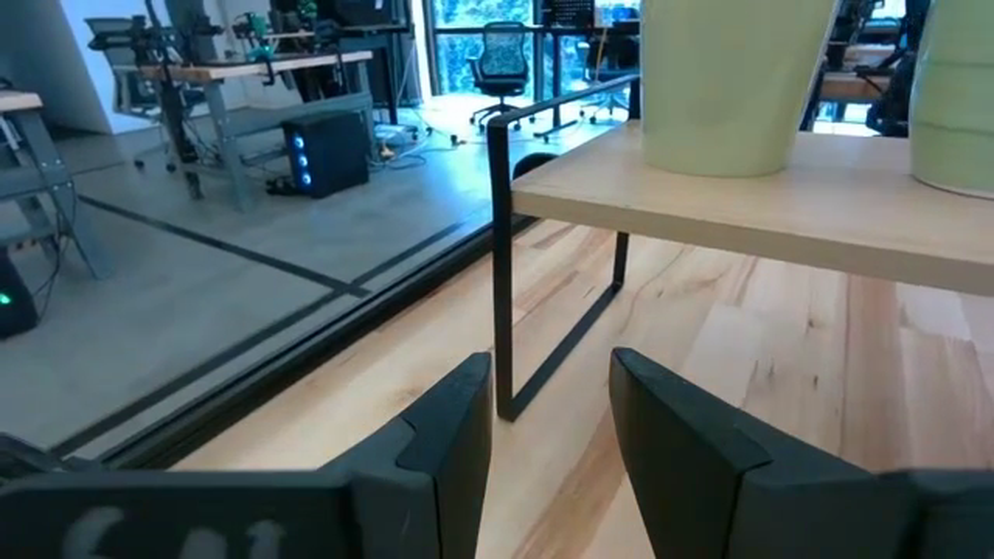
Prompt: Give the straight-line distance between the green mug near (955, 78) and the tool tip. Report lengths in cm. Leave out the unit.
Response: 22.9

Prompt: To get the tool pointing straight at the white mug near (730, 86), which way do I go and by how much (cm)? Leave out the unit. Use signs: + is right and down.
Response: 9.6, -6.3

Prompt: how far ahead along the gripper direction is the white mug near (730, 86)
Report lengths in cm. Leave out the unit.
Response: 15.5

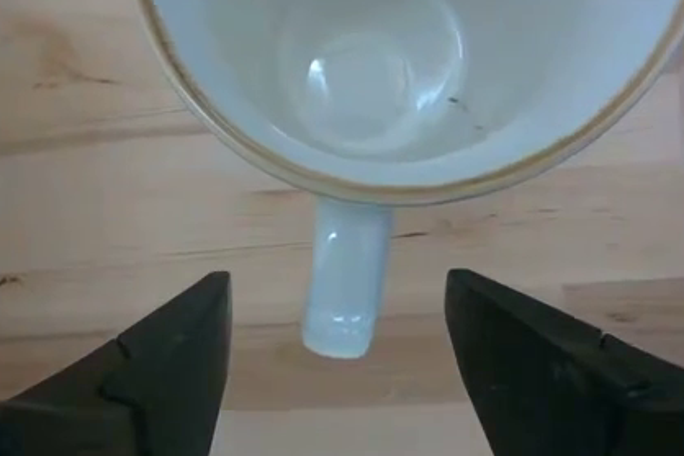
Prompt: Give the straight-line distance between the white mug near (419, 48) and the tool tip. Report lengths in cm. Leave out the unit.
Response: 12.3

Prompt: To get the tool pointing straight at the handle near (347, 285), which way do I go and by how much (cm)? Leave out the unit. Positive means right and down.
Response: 0.1, -0.3

